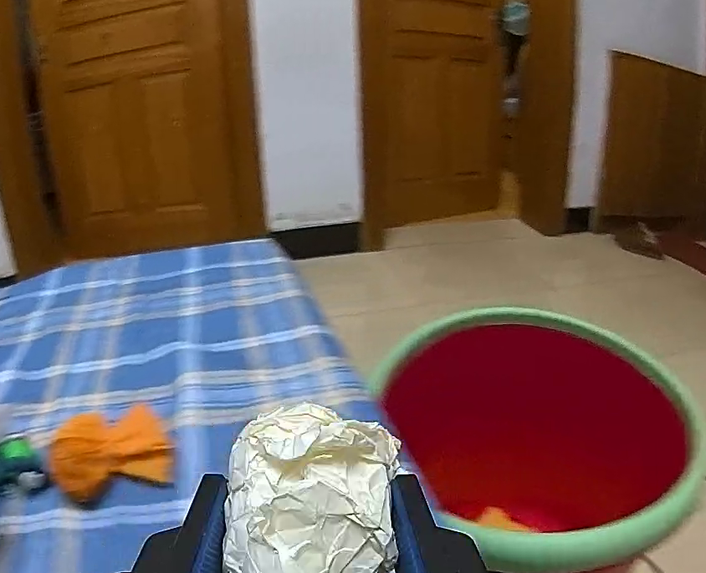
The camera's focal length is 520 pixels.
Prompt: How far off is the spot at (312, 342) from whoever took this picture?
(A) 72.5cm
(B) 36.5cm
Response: (B)

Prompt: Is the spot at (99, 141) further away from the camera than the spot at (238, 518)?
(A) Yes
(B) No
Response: (A)

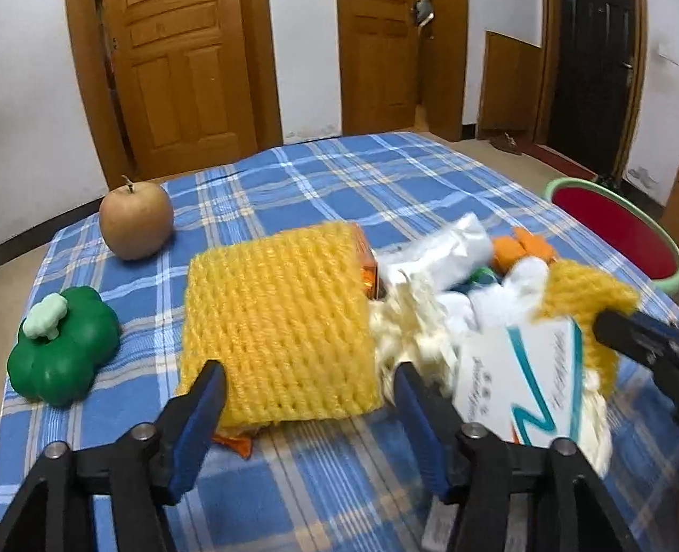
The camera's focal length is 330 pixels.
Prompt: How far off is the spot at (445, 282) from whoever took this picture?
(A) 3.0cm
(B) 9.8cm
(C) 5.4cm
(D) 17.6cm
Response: (D)

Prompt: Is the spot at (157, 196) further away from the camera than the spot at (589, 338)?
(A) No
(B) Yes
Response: (B)

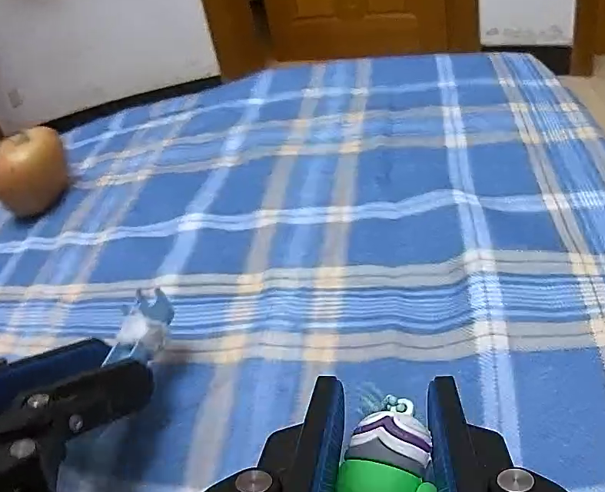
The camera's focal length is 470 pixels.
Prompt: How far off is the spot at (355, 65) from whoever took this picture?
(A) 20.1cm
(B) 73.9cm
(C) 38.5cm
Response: (C)

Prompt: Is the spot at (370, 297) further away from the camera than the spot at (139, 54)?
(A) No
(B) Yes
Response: (A)

